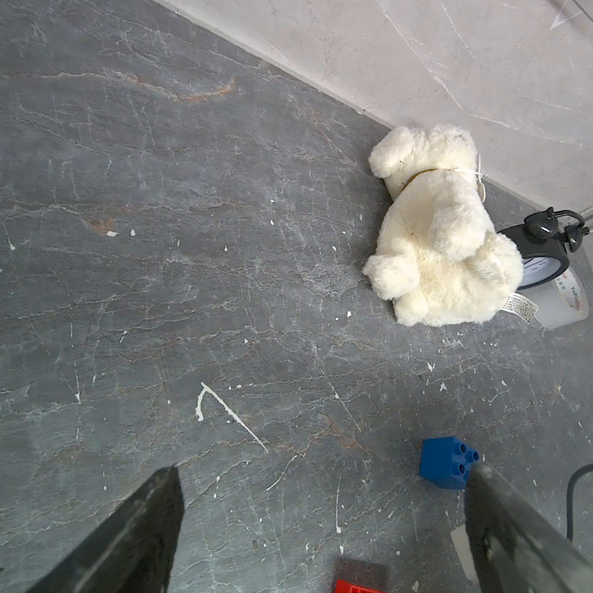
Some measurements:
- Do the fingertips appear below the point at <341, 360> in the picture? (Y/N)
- Y.
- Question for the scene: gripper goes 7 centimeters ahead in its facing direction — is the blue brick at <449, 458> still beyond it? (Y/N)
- Y
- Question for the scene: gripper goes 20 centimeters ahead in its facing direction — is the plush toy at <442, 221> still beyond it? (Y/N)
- Y
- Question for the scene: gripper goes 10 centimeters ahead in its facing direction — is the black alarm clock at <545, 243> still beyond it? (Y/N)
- Y
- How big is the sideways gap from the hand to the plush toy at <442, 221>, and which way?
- Looks like 10.4 centimeters to the right.
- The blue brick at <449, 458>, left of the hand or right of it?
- Easy: right.
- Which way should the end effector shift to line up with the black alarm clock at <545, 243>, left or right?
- Right, that's it.
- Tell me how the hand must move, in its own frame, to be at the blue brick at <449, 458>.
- The fingertips will meet the blue brick at <449, 458> after a gripper-frame move of 11.4 centimeters to the right, 18.5 centimeters down and 16.0 centimeters forward.
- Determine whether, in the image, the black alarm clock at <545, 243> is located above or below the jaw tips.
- In the image, the black alarm clock at <545, 243> is above the jaw tips.
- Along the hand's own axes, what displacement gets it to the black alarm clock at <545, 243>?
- The gripper should go 26.8 centimeters to the right, 6.1 centimeters down and 34.3 centimeters forward.
